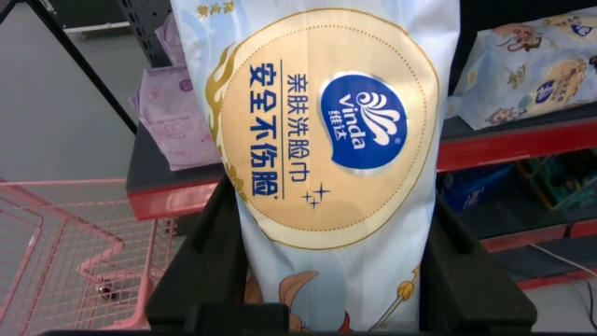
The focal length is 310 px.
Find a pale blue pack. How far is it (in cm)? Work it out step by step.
Location: (529, 73)
Edges: (516, 23), (536, 115)
Size in the image = √((536 - 516)² + (115 - 23)²) = 94 px
Physical size ≈ 11.2 cm
Depth = focal length · physical size / size in the image = 310 · 11.2 / 94 = 36.9 cm
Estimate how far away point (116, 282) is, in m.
1.122
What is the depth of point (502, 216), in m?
0.780
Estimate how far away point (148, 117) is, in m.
0.310
